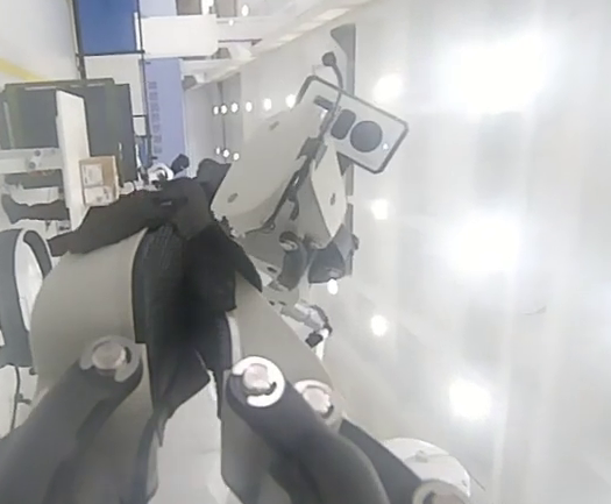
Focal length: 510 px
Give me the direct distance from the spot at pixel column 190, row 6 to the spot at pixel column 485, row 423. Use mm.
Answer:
about 5678 millimeters
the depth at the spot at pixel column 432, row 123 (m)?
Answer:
about 5.786 meters
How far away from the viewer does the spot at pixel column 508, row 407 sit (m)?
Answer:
about 5.221 meters
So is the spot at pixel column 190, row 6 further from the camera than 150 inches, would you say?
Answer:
yes
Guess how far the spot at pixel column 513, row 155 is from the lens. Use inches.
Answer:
about 199.6 inches
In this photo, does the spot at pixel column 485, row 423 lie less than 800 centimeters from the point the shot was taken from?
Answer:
yes
